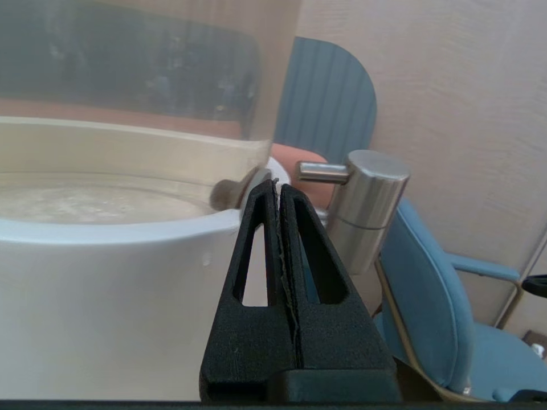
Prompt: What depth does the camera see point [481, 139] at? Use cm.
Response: 101.4 cm

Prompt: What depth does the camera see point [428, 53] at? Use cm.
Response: 94.8 cm

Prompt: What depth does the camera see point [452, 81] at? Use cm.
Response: 96.6 cm

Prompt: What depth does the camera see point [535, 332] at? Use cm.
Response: 122.7 cm

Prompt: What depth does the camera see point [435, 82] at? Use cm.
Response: 97.1 cm

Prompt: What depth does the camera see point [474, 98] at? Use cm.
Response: 97.8 cm

